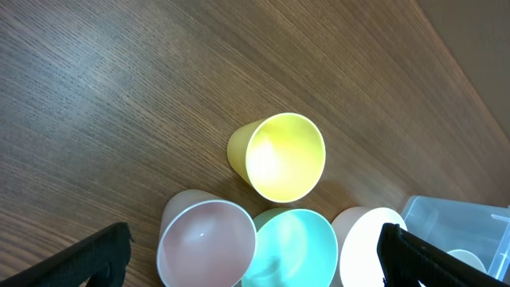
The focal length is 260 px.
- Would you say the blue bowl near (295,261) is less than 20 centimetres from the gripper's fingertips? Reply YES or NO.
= NO
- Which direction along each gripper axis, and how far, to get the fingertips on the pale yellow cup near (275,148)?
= right 2.2 centimetres, down 5.9 centimetres, forward 18.5 centimetres
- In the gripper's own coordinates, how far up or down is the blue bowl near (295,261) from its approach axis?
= down 20.4 centimetres
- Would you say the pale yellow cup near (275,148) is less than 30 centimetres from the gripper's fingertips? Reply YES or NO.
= YES
